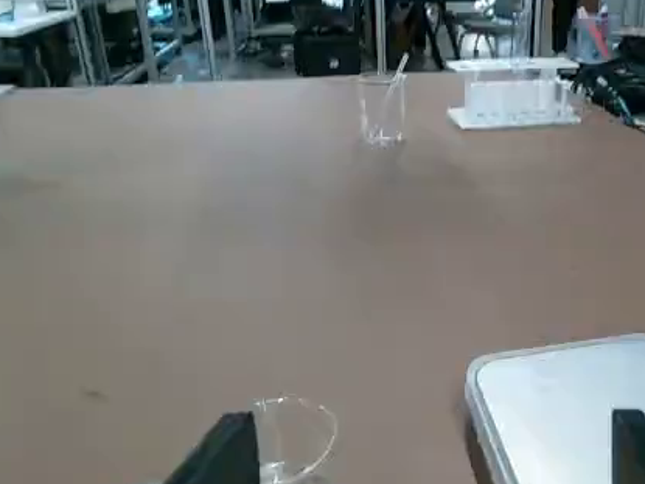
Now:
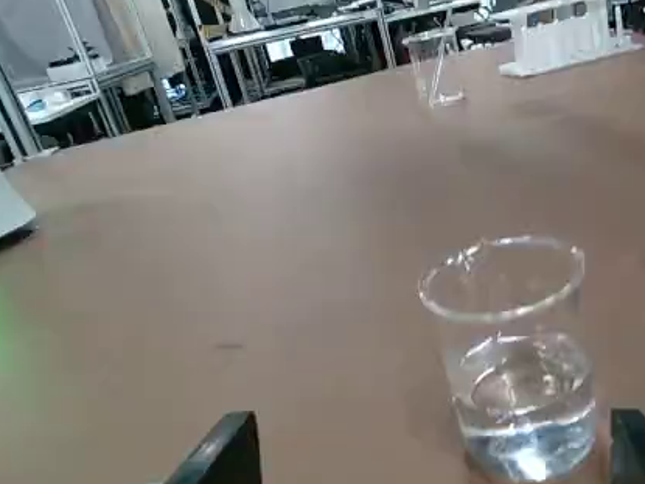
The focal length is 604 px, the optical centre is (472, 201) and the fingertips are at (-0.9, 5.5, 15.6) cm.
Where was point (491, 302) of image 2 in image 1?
[275, 452]
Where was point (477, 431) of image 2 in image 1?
out of view
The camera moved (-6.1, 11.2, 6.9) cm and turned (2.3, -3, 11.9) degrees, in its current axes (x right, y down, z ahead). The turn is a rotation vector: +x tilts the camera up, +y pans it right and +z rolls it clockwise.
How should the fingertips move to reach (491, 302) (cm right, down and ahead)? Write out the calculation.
Match in image 1: (275, 452)
Lens distortion: small
With the camera's turn undone = (275, 452) rotated by (-2.3, 3, -11.9) degrees = (364, 510)
Shift in y = 510 - 302 = 208 px
Pixels from centre = 510 - 201 = 309 px
Depth = (focal length * move down - pixels from centre * move ahead) / shift = (604 * 11.2 - 309 * 6.9) / 208 = (6764.8 - 2132.1) / 208 = 4632.7 / 208 = 22.3 cm
Right of the camera = (x - centre x) * depth / focal length = (491 - 472) * 22.3 / 604 = 0.7 cm
Down from the camera = (y - centre y) * depth / focal length = (302 - 201) * 22.3 / 604 = 3.7 cm
Offset = (right, down, depth) - fingertips = (0.7, 3.7, 22.3) - (-0.9, 5.5, 15.6) = (1.6, -1.8, 6.7) cm
Between the fingers? no
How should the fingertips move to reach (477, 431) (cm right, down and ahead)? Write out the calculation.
Match in image 1: out of view, so can't triangulate
Depth by eye: about 20.8 cm
Right of the camera = (x - centre x) * depth / focal length = (477 - 472) * 20.8 / 604 = 0.2 cm
Down from the camera = (y - centre y) * depth / focal length = (431 - 201) * 20.8 / 604 = 7.9 cm
Offset = (right, down, depth) - fingertips = (0.2, 7.9, 20.8) - (-0.9, 5.5, 15.6) = (1.1, 2.4, 5.2) cm
Between the fingers? no
